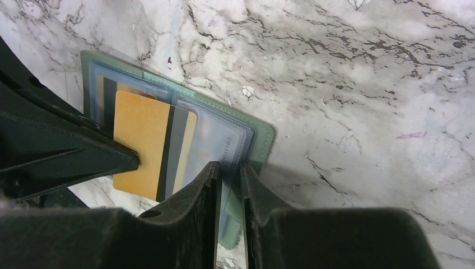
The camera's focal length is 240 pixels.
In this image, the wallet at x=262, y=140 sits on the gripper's right.
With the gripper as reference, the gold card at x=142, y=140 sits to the left.
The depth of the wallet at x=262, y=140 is 14.4 centimeters.
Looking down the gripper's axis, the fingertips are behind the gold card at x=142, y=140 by 2.7 centimeters.
